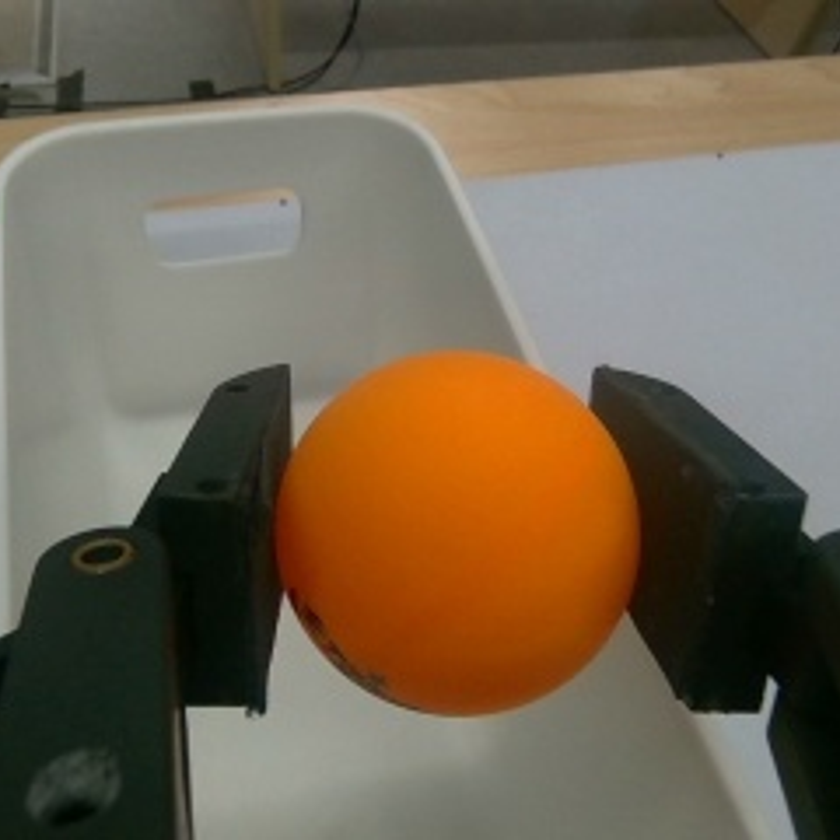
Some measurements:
Question: For this image, determine the depth of the white bin at (82,330). [cm] Digits only.
Answer: 20.7

Question: Depth to the orange ball at (460,530), please. [cm] Digits only.
Answer: 7.9

Question: From this photo, how wide is the orange ball at (460,530) in cm? Digits only.
Answer: 4.1

